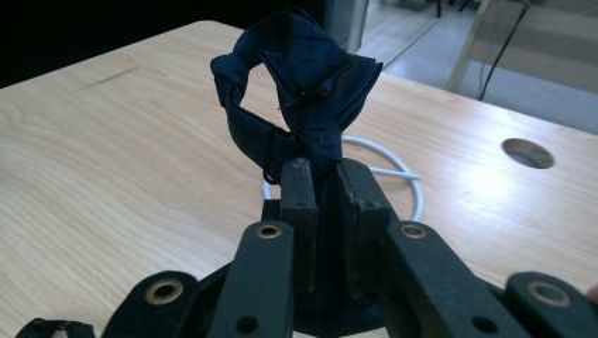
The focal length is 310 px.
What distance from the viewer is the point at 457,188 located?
277 millimetres

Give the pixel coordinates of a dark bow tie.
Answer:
[296,85]

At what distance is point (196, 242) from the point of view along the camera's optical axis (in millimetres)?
224

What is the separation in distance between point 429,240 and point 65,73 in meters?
0.49

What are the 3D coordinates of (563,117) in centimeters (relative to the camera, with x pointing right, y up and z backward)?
(138.2, 26.6, -158.5)

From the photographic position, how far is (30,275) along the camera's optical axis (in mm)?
201

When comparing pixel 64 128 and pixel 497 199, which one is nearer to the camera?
pixel 497 199

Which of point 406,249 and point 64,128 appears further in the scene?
point 64,128

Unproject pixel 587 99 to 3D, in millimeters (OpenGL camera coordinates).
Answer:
(1650, 396, -1740)

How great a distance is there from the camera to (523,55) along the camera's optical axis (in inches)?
46.53

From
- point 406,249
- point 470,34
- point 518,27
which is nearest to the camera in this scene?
point 406,249

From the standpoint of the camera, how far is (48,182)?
260mm

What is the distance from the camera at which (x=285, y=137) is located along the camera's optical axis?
0.363 feet

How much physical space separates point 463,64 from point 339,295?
1.51 m

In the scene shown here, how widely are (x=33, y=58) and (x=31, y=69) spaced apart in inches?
1.27

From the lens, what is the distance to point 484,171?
0.29 m

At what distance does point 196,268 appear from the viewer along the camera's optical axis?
20.9cm

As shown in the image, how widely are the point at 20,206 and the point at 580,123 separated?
6.994ft
